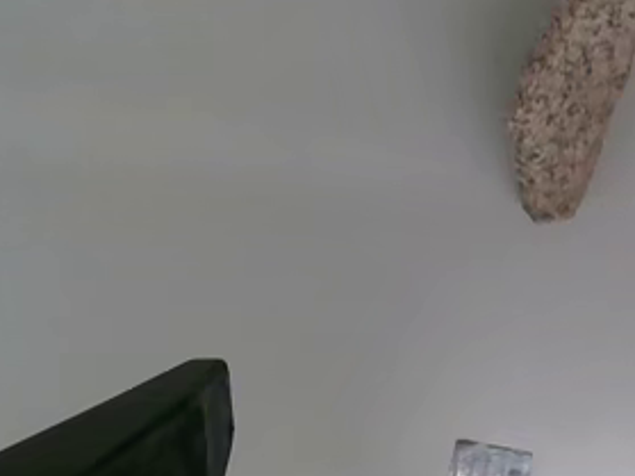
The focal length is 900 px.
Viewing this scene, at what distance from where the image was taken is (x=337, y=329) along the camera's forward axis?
27.0 centimetres

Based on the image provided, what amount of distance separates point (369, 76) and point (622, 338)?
4.22 inches

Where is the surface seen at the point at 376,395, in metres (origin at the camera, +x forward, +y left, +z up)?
(0.272, -0.018, -0.048)

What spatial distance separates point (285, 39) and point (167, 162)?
1.93 inches

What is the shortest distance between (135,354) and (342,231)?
74mm

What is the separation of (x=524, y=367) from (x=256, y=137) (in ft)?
0.341

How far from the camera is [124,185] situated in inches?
10.64

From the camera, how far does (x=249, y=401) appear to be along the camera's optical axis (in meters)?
0.279

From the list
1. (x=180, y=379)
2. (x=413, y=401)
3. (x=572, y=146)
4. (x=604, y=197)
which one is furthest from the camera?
(x=413, y=401)

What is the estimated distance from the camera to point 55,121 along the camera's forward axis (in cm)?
26.9

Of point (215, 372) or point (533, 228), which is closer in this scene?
point (215, 372)

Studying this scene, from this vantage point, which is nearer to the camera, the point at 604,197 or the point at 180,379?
the point at 180,379

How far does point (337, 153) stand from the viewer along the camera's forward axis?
25.9 centimetres

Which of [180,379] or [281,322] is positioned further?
[281,322]

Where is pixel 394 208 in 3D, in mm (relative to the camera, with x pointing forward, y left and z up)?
(260, -23, 8)

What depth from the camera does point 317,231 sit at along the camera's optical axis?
0.265 m

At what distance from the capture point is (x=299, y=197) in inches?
10.37

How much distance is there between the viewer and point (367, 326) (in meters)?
0.268

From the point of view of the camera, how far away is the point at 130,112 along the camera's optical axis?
10.45 inches

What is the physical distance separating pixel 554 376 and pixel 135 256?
129 millimetres

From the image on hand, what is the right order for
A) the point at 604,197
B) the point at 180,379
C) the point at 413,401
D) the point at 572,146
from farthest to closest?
the point at 413,401
the point at 604,197
the point at 572,146
the point at 180,379

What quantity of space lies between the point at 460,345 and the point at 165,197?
0.316 feet

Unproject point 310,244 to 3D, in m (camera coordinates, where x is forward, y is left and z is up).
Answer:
(0.266, 0.001, -0.002)
